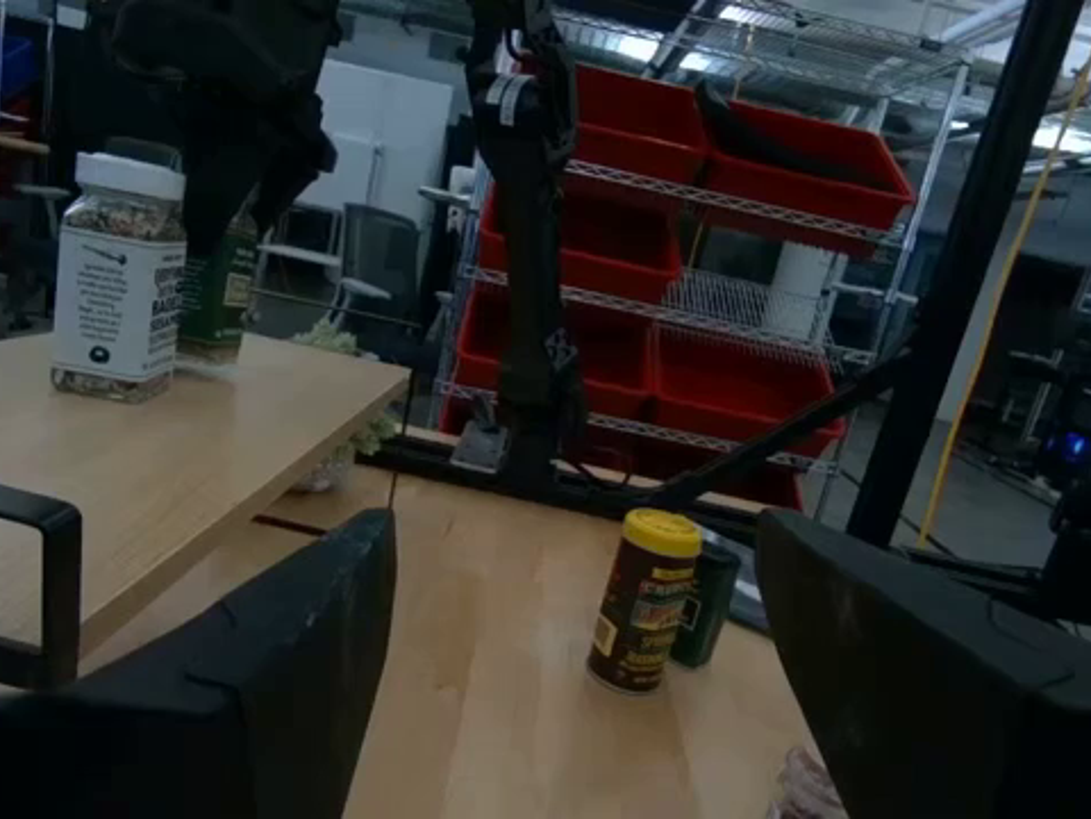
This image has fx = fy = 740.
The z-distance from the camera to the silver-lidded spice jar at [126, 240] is 31.8 cm.
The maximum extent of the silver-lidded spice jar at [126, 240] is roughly 10.6 cm.
